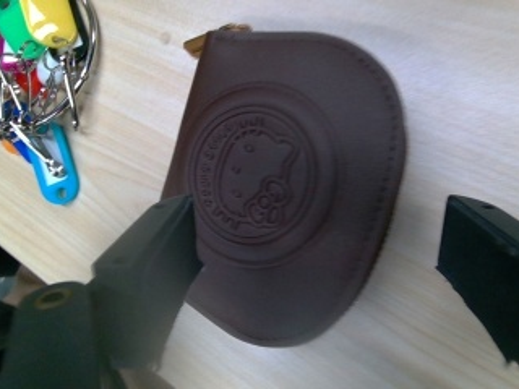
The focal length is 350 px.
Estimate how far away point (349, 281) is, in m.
0.113
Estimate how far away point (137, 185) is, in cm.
17.7
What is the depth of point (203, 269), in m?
0.133
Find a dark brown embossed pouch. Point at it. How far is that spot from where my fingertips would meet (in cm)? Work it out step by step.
Where the fingertips would meet: at (314, 214), depth ≈ 11.2 cm
Dark brown embossed pouch: at (287, 164), depth ≈ 12.0 cm
Forward = object depth - fingertip depth = 12.0 - 11.2 = 0.8 cm
Right of the fingertips ≈ -0.8 cm
Down from the fingertips ≈ -1.7 cm
Distance = √(forward² + right² + down²) = √(0.8² + (-0.8)² + (-1.7)²) = 2.0 cm
